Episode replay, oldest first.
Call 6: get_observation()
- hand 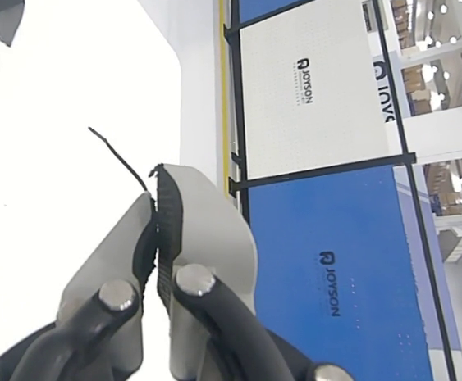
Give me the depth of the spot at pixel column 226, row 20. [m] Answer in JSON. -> {"answer_m": 3.11}
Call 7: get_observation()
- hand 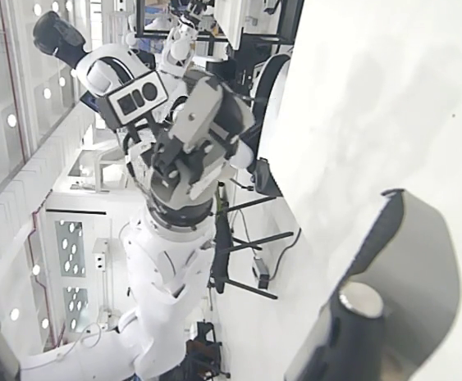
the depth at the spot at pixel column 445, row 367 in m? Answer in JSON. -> {"answer_m": 0.25}
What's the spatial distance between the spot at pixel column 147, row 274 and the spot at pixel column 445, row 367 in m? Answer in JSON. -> {"answer_m": 0.29}
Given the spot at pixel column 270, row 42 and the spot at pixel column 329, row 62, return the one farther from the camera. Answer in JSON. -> {"answer": "spot at pixel column 270, row 42"}
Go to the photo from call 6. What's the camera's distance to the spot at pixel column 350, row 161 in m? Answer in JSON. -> {"answer_m": 2.48}
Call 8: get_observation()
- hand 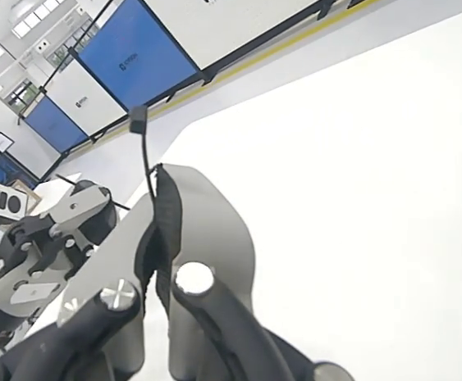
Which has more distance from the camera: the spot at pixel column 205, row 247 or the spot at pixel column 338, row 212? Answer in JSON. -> {"answer": "spot at pixel column 338, row 212"}
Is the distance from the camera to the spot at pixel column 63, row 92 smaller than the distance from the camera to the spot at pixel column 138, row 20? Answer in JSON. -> {"answer": false}
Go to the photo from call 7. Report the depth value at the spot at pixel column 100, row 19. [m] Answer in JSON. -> {"answer_m": 5.48}
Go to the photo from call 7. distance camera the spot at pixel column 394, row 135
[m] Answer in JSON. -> {"answer_m": 0.32}
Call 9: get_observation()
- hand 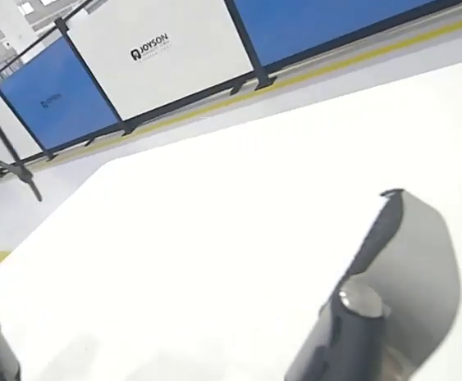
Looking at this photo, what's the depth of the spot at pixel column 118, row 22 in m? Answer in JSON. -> {"answer_m": 2.63}
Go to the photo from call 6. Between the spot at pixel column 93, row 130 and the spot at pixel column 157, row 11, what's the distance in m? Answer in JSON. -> {"answer_m": 1.90}
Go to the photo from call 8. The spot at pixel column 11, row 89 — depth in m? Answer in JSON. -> {"answer_m": 5.75}
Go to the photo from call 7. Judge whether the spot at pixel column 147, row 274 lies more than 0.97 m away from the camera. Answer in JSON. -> {"answer": false}
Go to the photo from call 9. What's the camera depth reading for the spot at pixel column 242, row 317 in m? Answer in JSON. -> {"answer_m": 0.27}
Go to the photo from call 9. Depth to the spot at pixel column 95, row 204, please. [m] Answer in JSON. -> {"answer_m": 0.57}
